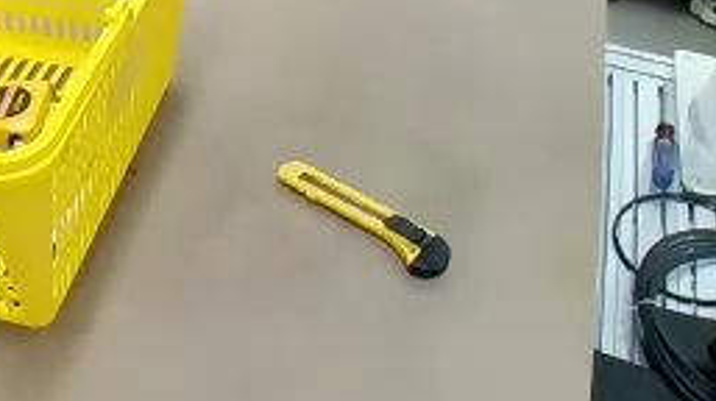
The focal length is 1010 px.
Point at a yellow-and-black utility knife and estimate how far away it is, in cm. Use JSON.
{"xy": [424, 252], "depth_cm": 68.9}
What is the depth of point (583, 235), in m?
0.721
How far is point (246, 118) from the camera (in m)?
0.786
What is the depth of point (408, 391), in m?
0.631
